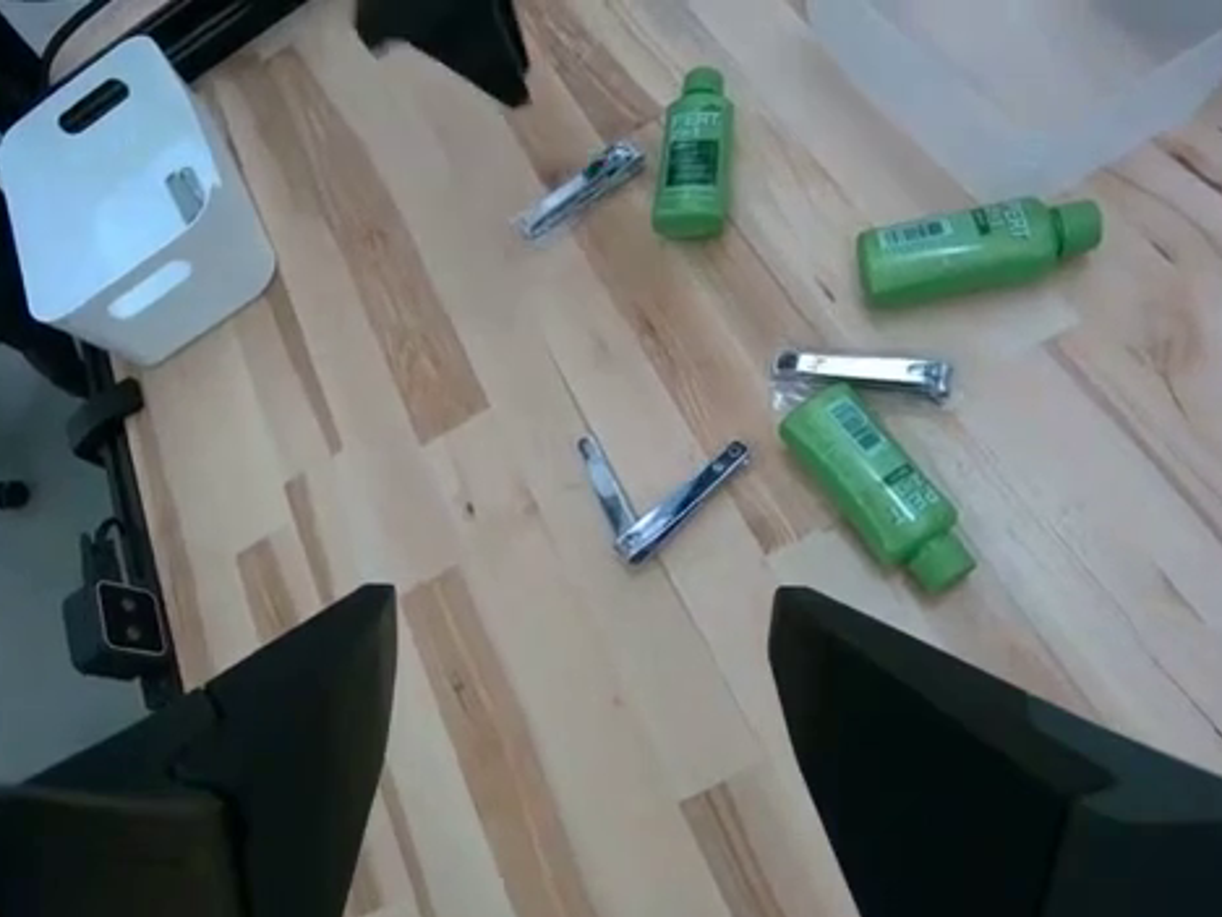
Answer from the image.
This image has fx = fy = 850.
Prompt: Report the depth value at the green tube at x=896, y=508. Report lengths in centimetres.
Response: 35.9 centimetres.

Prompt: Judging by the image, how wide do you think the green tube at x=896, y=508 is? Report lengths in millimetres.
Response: 36 millimetres.

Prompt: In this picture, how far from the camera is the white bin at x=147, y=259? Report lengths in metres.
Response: 0.500 metres.

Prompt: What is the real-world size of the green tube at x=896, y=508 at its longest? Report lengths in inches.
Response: 3.9 inches.

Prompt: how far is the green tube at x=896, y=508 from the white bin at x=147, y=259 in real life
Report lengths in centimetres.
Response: 42.8 centimetres.

